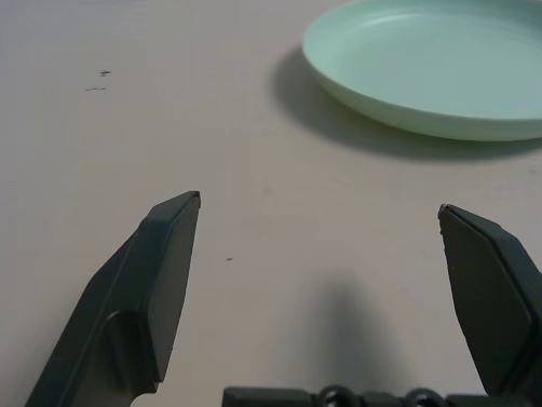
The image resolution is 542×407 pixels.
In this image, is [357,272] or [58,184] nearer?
[357,272]

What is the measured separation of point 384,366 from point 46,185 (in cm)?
19.5

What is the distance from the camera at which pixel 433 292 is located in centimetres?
15.5

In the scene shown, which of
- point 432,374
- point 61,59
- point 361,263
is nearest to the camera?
point 432,374

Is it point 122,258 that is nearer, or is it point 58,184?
point 122,258

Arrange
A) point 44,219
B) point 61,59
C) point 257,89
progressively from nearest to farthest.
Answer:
point 44,219 < point 257,89 < point 61,59

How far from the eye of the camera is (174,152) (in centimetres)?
23.8

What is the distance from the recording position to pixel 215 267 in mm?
178

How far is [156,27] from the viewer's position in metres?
0.360

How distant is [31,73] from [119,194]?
18.6 cm

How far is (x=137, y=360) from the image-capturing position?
8.6cm

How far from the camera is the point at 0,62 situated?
1.185 ft

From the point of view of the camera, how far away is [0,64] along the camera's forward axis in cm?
35.7

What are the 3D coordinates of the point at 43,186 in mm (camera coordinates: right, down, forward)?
(-122, -9, 233)

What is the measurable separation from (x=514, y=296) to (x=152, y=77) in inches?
10.91

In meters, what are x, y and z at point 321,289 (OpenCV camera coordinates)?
(0.019, 0.033, 0.163)

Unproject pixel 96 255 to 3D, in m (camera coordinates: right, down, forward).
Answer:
(-0.077, 0.023, 0.191)

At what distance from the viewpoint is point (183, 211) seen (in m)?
0.108

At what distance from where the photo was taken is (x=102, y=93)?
0.297 m

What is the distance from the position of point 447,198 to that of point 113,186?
164 millimetres

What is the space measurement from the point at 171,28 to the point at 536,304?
0.347 m

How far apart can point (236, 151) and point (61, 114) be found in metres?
0.138

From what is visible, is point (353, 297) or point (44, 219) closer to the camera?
point (353, 297)
